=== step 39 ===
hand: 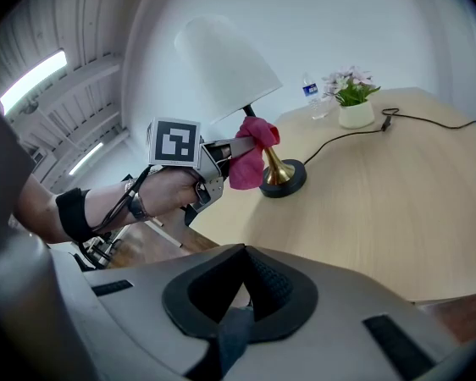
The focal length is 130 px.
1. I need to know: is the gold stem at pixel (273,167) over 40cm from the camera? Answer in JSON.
{"result": false}
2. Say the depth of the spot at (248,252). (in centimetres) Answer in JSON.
{"result_cm": 10}
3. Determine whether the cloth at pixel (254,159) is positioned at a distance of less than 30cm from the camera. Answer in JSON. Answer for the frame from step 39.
{"result": true}
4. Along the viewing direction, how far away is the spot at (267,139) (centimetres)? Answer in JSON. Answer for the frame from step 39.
{"result_cm": 24}
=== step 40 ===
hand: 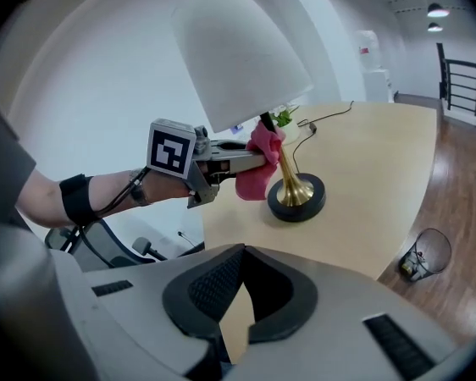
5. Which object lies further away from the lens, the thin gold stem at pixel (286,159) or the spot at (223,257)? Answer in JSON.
{"result": "thin gold stem at pixel (286,159)"}
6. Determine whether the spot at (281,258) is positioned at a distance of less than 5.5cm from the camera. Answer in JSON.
{"result": false}
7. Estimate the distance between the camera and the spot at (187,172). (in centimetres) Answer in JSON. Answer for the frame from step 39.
{"result_cm": 18}
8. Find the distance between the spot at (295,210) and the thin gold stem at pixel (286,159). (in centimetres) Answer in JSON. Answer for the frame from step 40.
{"result_cm": 10}
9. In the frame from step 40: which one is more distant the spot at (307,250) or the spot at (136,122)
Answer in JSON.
{"result": "spot at (136,122)"}
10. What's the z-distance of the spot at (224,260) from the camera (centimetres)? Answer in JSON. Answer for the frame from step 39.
{"result_cm": 8}
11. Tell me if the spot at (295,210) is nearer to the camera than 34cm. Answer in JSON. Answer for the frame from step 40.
{"result": true}
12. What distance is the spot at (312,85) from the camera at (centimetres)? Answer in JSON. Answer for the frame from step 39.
{"result_cm": 39}
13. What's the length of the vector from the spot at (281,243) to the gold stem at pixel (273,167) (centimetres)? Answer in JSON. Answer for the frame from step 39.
{"result_cm": 18}
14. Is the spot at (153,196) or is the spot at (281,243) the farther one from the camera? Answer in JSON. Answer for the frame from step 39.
{"result": "spot at (281,243)"}
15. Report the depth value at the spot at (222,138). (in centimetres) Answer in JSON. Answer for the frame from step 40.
{"result_cm": 93}
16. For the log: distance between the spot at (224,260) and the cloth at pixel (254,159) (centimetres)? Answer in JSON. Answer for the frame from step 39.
{"result_cm": 20}
